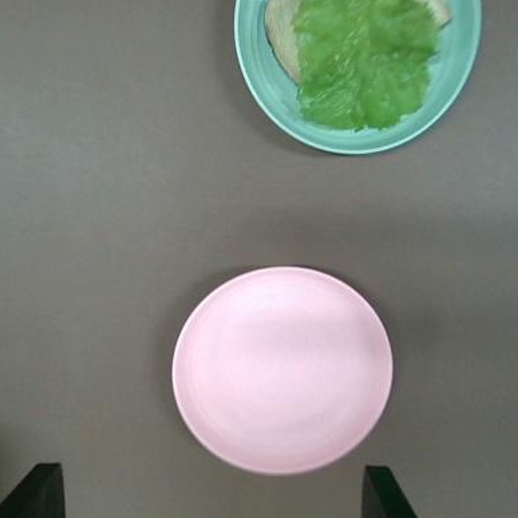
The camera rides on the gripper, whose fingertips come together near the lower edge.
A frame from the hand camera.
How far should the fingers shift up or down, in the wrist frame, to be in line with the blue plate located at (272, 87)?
Estimate: 218 mm up.

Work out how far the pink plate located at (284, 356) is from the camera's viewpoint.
Estimated at 487 mm.

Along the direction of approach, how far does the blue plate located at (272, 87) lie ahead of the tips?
294 mm in the pointing direction.

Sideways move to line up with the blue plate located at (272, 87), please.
That's 33 mm right.

